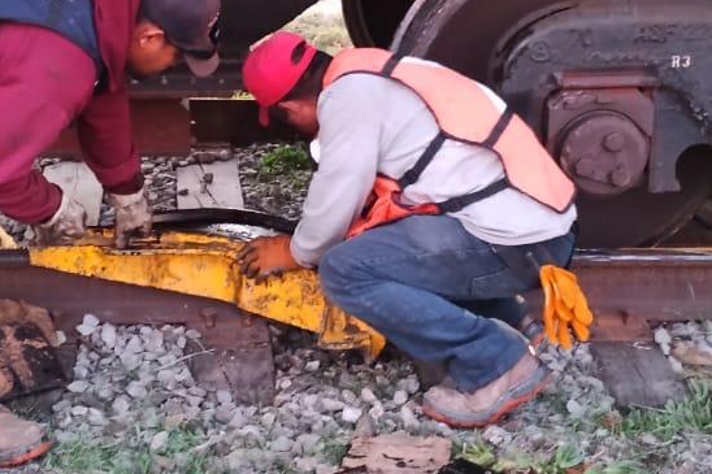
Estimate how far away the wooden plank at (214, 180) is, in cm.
484.8
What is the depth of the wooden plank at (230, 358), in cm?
360.9
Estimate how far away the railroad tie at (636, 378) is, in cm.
360.2
